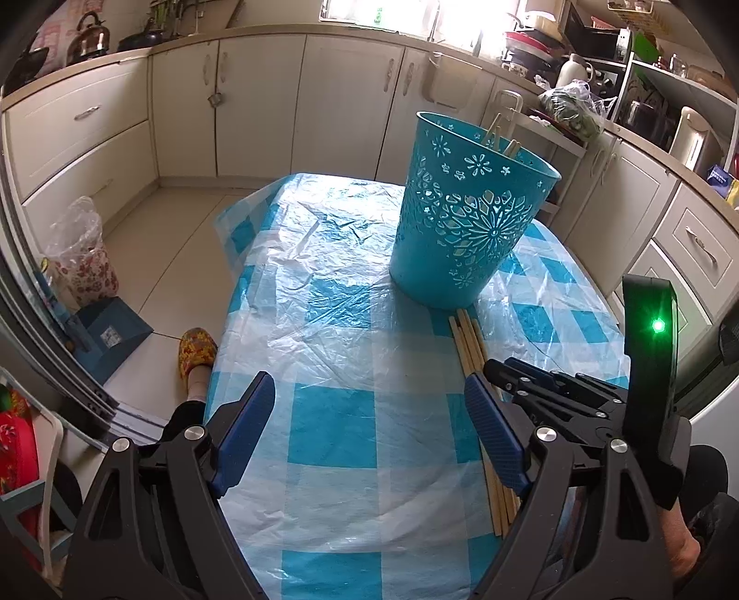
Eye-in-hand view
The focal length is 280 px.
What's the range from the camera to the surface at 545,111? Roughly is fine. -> 739 mm
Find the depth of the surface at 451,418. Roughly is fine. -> 189 mm
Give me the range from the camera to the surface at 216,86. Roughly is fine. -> 788 mm
